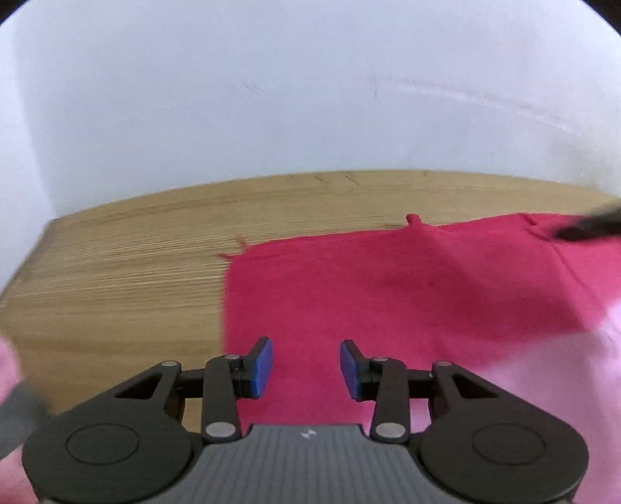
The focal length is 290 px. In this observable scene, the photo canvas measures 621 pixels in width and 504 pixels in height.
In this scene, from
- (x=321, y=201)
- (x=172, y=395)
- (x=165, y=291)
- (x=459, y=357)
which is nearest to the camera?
(x=172, y=395)

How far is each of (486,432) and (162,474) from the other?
71 mm

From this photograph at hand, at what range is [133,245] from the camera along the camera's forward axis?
358mm

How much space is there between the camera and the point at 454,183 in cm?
45.9

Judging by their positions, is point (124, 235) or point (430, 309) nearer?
point (430, 309)

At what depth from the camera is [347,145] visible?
0.47 meters

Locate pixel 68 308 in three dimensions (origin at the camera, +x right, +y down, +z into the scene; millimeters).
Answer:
(-313, 48, 268)

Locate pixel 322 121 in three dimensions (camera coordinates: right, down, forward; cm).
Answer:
(1.7, -24.9, 43.6)

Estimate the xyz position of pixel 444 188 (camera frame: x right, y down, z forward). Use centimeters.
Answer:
(22.5, -14.0, 43.8)

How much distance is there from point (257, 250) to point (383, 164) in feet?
0.99

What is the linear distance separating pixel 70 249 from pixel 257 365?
49.0 cm

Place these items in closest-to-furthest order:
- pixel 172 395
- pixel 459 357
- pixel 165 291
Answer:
pixel 172 395 < pixel 459 357 < pixel 165 291

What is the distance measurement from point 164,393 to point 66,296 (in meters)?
0.36

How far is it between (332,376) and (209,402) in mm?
155

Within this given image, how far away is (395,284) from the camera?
276 millimetres

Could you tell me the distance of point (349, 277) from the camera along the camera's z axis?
11.36 inches

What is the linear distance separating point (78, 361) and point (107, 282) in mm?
120

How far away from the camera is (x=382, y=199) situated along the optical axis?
40.9cm

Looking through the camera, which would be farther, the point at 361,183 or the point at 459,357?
the point at 361,183

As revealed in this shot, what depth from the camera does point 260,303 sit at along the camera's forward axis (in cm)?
26.9

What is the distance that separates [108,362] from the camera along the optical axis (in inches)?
8.47

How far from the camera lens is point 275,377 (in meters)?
0.21

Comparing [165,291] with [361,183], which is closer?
[165,291]
